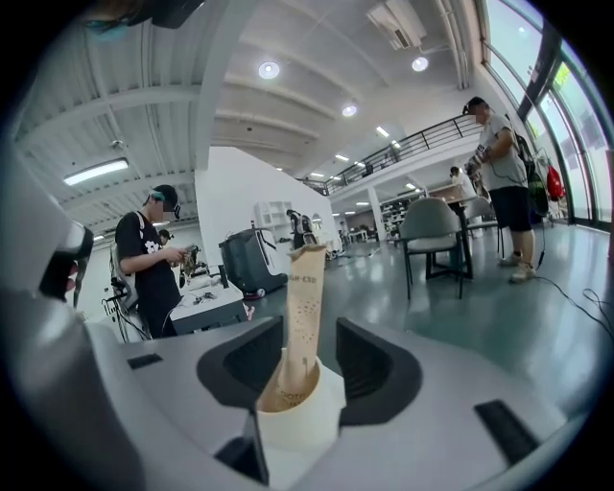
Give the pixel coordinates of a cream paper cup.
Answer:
(298,421)

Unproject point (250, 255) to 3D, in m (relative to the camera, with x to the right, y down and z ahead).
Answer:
(-0.928, 0.132, 2.161)

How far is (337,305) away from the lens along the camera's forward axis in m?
1.399

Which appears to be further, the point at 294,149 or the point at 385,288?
the point at 294,149

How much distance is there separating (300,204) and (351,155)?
585.6cm

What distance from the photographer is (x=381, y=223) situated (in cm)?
547.2

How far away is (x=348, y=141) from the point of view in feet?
19.734

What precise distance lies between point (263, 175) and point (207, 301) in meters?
3.882

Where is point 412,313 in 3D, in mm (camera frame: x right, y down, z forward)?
(770, 499, 901)

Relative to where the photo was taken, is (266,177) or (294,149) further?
(294,149)

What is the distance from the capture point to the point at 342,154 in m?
7.442

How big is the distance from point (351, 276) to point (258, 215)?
102.41 inches

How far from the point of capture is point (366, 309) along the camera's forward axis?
1.180 metres

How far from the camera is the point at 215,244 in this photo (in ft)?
7.601

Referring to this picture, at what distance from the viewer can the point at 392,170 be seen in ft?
15.448

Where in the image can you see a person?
(153,260)

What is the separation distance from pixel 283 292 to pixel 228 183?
2802 millimetres

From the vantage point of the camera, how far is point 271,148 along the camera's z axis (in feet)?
21.160

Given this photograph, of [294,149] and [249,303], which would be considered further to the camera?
[294,149]

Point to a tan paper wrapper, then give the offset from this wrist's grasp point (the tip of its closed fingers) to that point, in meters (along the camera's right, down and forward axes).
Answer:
(304,288), offset (0.002, -0.013, 0.032)
